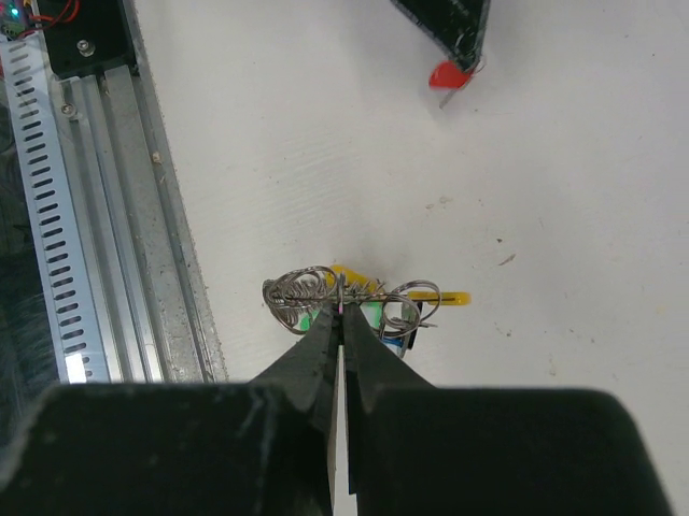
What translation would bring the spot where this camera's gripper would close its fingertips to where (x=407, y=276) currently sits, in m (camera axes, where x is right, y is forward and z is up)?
(0.049, 0.175, 0.005)

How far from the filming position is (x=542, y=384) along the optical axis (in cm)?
30.8

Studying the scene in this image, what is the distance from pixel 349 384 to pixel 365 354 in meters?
0.018

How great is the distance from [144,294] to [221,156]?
0.417ft

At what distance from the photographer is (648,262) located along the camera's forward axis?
0.319 m

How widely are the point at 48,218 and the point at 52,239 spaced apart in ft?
0.059

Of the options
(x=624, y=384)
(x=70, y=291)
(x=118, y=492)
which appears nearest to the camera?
(x=118, y=492)

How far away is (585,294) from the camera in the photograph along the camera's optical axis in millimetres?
317

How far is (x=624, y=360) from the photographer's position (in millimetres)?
309

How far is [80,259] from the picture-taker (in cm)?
33.8

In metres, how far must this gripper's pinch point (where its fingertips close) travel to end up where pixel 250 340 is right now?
0.191

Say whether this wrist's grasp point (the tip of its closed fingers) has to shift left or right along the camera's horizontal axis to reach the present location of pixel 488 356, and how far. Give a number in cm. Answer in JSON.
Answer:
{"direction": "right", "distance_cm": 10.8}

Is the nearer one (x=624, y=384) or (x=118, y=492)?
(x=118, y=492)

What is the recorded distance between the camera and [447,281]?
322 millimetres

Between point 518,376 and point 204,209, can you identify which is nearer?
point 518,376

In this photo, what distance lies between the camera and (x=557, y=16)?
0.355 metres

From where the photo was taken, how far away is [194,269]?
0.333 metres

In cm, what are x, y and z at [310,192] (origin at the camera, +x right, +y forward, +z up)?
(-2.9, 33.7, 5.5)

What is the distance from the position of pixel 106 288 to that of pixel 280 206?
154 mm

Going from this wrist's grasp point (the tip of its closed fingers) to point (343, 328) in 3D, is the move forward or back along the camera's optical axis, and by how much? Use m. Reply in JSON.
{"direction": "back", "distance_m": 0.034}

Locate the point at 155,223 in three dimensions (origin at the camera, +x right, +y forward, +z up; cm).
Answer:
(-15.5, 34.0, 3.1)

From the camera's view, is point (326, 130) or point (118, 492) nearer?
point (118, 492)

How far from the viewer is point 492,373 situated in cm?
31.0

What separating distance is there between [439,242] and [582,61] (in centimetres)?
19.9

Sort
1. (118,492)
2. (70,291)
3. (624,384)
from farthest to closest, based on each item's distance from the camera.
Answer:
1. (70,291)
2. (624,384)
3. (118,492)

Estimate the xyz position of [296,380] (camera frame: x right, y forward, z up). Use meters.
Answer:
(-0.009, 0.080, -0.023)
